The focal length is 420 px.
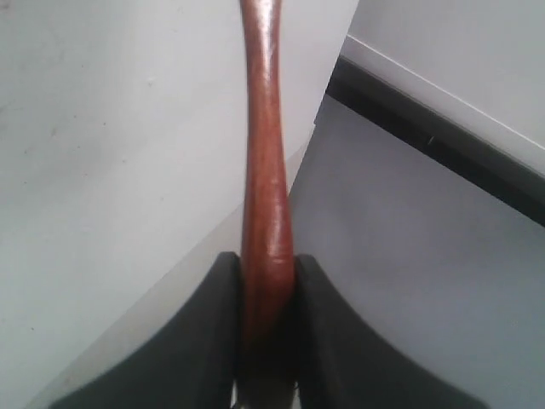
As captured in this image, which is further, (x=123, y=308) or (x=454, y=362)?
(x=454, y=362)

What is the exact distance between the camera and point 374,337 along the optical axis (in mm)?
77

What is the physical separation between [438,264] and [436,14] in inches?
23.26

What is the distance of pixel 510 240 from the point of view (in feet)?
3.101

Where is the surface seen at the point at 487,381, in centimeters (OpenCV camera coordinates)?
(57.6, 51.9, 113.0)

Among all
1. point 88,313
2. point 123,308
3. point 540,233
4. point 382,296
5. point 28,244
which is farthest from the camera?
point 382,296

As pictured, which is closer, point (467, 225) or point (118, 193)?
point (118, 193)

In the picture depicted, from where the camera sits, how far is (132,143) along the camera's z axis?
30.5 centimetres

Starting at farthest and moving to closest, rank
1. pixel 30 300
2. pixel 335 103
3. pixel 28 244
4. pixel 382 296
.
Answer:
pixel 382 296 → pixel 335 103 → pixel 30 300 → pixel 28 244

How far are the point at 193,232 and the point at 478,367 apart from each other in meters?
0.991

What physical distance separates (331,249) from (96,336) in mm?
910

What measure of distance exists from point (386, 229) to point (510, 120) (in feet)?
1.318

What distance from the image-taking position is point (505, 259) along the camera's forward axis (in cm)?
96.6

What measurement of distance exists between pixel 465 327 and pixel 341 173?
0.512 meters

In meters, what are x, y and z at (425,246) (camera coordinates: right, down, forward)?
(0.390, 0.153, 1.070)

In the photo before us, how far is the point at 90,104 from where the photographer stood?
25.0 cm

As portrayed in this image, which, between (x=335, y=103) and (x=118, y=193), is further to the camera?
(x=335, y=103)

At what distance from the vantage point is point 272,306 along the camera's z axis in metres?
0.102

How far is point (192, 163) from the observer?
400 millimetres

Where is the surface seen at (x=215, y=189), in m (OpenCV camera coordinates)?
(-0.066, 0.004, 0.489)

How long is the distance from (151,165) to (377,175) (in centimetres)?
81.6

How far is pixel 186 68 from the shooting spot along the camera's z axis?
30.8 cm

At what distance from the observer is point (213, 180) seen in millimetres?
467
